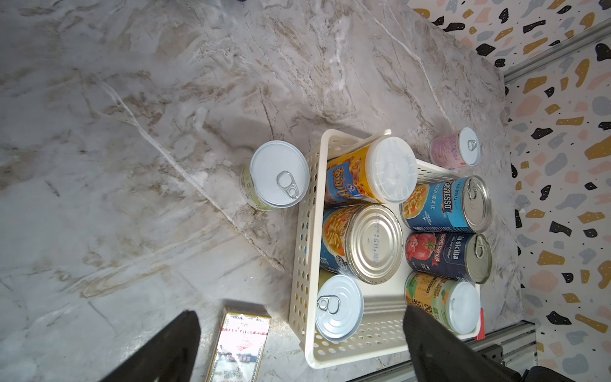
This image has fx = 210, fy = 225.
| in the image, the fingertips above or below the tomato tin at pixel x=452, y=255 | Below. |
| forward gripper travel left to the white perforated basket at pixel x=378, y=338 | 11.9 cm. |
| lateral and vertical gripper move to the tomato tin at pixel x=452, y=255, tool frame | Right by 23.7 cm, down by 13.7 cm. |
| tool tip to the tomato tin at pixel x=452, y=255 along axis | 19.9 cm. |
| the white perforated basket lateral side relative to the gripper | Right. |
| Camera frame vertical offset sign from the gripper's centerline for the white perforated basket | Down. |
